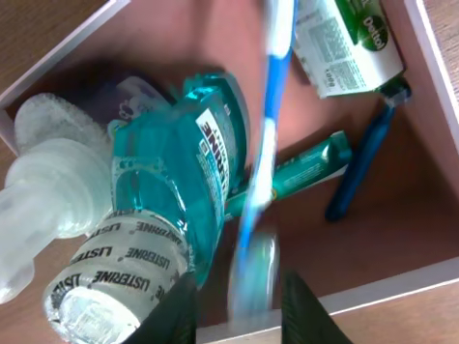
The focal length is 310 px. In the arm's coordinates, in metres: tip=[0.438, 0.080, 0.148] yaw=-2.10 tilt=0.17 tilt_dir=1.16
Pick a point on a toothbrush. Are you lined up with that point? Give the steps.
Toothbrush: pixel (265, 145)
Spot straight below the gripper: (266, 132)
Error right in the picture ~ -0.001 m
Error up in the picture ~ -0.010 m
Picture right, in the arm's axes = (cos(yaw), sin(yaw)) = (cos(-2.10), sin(-2.10)) = (-0.505, -0.863)
Picture up, in the arm's axes = (-sin(yaw), cos(yaw)) = (0.863, -0.505)
Move = error right * picture right + error up * picture up = -0.001 * (-0.505, -0.863) + (-0.010) * (0.863, -0.505) = (-0.008, 0.006) m
Target = tip + move = (0.438, 0.080) + (-0.008, 0.006) = (0.430, 0.086) m
Distance to move = sqrt((-0.008)**2 + 0.006**2) = 0.010 m
Lined up (within 0.02 m)? 0.010 < 0.02, so yes
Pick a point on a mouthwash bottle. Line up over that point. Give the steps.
Mouthwash bottle: pixel (165, 183)
Spot straight below the gripper: (266, 132)
Error right in the picture ~ -0.026 m
Error up in the picture ~ 0.023 m, after correcting for the viewing angle (in raw pixels, the point is below the landing spot)
Picture right, in the arm's axes = (cos(yaw), sin(yaw)) = (cos(-2.10), sin(-2.10)) = (-0.505, -0.863)
Picture up, in the arm's axes = (-sin(yaw), cos(yaw)) = (0.863, -0.505)
Move = error right * picture right + error up * picture up = -0.026 * (-0.505, -0.863) + 0.023 * (0.863, -0.505) = (0.033, 0.011) m
Target = tip + move = (0.438, 0.080) + (0.033, 0.011) = (0.471, 0.091) m
Distance to move = sqrt(0.033**2 + 0.011**2) = 0.035 m
Lined up to begin with (within 0.02 m)? 0.035 >= 0.02, so no
